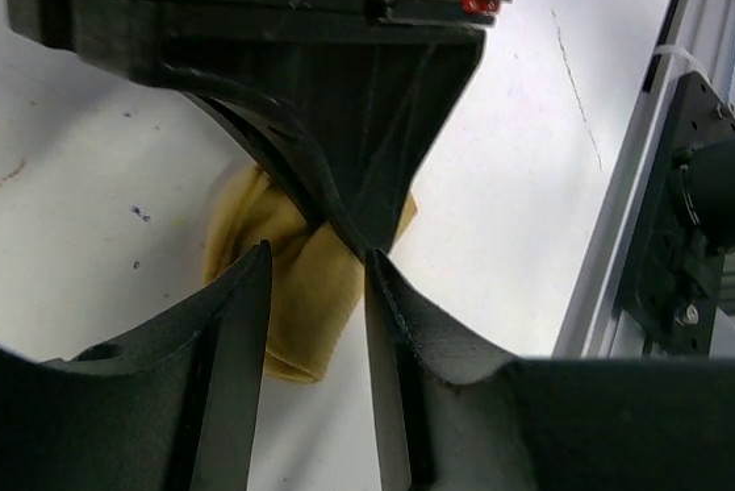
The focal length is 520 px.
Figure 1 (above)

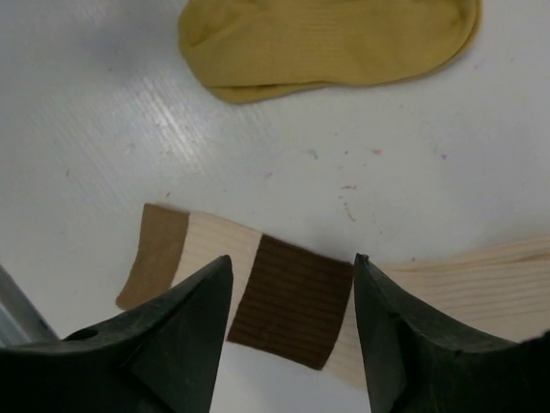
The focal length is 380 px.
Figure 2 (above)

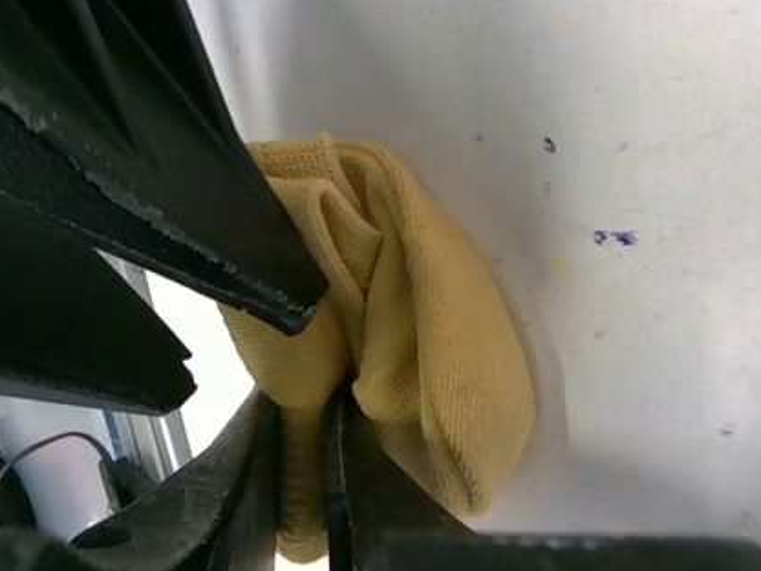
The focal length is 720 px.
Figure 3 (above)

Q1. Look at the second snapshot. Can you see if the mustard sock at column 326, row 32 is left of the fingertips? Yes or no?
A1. no

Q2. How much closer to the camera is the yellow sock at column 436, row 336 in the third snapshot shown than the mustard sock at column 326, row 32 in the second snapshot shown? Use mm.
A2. 100 mm

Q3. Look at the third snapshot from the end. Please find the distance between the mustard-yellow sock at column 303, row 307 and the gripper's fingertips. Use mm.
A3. 21 mm

